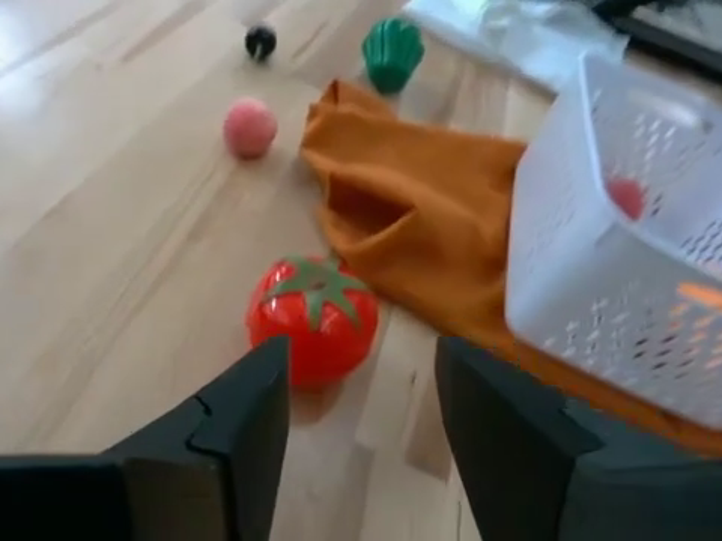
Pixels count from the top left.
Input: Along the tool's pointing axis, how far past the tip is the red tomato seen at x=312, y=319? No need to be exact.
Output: roughly 7 cm
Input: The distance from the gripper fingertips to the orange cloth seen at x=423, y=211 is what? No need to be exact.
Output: roughly 14 cm
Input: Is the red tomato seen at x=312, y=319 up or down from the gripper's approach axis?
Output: down
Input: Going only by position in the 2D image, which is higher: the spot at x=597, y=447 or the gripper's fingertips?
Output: the gripper's fingertips
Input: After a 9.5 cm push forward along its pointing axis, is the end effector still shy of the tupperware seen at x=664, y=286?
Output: nope
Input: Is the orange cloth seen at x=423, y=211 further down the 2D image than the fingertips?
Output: nope
